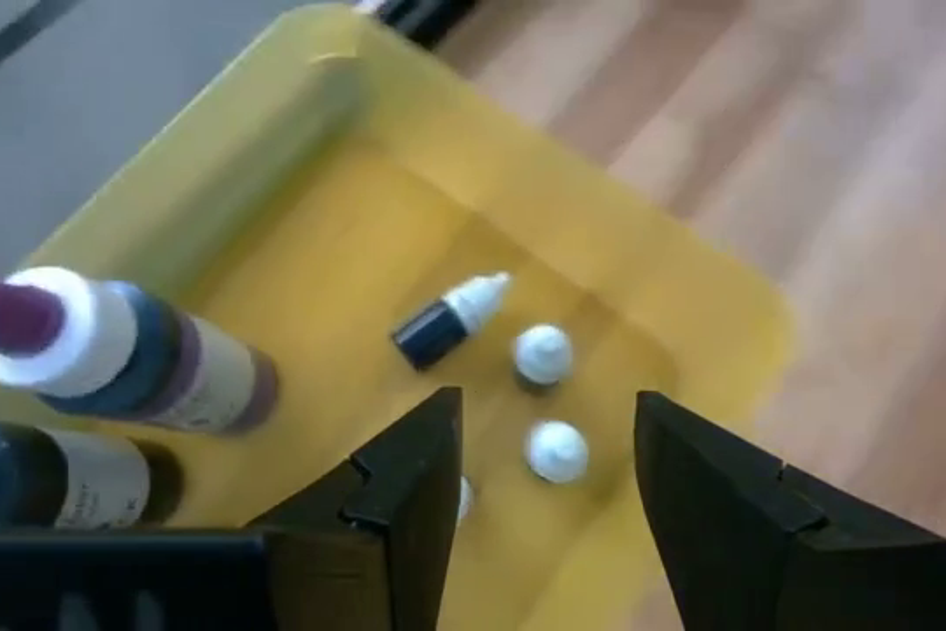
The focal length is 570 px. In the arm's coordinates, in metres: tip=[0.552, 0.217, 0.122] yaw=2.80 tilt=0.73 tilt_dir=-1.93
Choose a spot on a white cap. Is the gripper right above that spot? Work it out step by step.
White cap: at (543, 347)
Where the gripper would land: (531, 477)
Offset right in the image ≈ 0.002 m
Offset up in the image ≈ 0.033 m
Image right, in the arm's axes = (cos(yaw), sin(yaw)) = (cos(2.80), sin(2.80)) = (-0.942, 0.335)
Image up, in the arm's axes = (-sin(yaw), cos(yaw)) = (-0.335, -0.942)
Move = offset right × image right + offset up × image up = 0.002 × (-0.942, 0.335) + 0.033 × (-0.335, -0.942) = (-0.013, -0.030) m
Goal = tip + move = (0.552, 0.217) + (-0.013, -0.030) = (0.539, 0.187) m
Length of the move = √((-0.013)² + (-0.030)²) = 0.033 m
Lined up (within 0.02 m)? 0.033 ≥ 0.02, so no
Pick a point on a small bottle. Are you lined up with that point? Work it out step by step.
Small bottle: at (79, 340)
Where the gripper would land: (531, 477)
Offset right in the image ≈ -0.101 m
Offset up in the image ≈ 0.017 m
Image right, in the arm's axes = (cos(yaw), sin(yaw)) = (cos(2.80), sin(2.80)) = (-0.942, 0.335)
Image up, in the arm's axes = (-sin(yaw), cos(yaw)) = (-0.335, -0.942)
Move = offset right × image right + offset up × image up = -0.101 × (-0.942, 0.335) + 0.017 × (-0.335, -0.942) = (0.089, -0.050) m
Goal = tip + move = (0.552, 0.217) + (0.089, -0.050) = (0.641, 0.167) m
Length of the move = √(0.089² + (-0.050)²) = 0.102 m
Lined up (within 0.02 m)? 0.102 ≥ 0.02, so no
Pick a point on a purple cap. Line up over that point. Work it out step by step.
Purple cap: at (6, 314)
Where the gripper would land: (531, 477)
Offset right in the image ≈ -0.108 m
Offset up in the image ≈ 0.019 m
Image right, in the arm's axes = (cos(yaw), sin(yaw)) = (cos(2.80), sin(2.80)) = (-0.942, 0.335)
Image up, in the arm's axes = (-sin(yaw), cos(yaw)) = (-0.335, -0.942)
Move = offset right × image right + offset up × image up = -0.108 × (-0.942, 0.335) + 0.019 × (-0.335, -0.942) = (0.095, -0.054) m
Goal = tip + move = (0.552, 0.217) + (0.095, -0.054) = (0.647, 0.163) m
Length of the move = √(0.095² + (-0.054)²) = 0.109 m
Lined up already (within 0.02 m)? 0.109 ≥ 0.02, so no
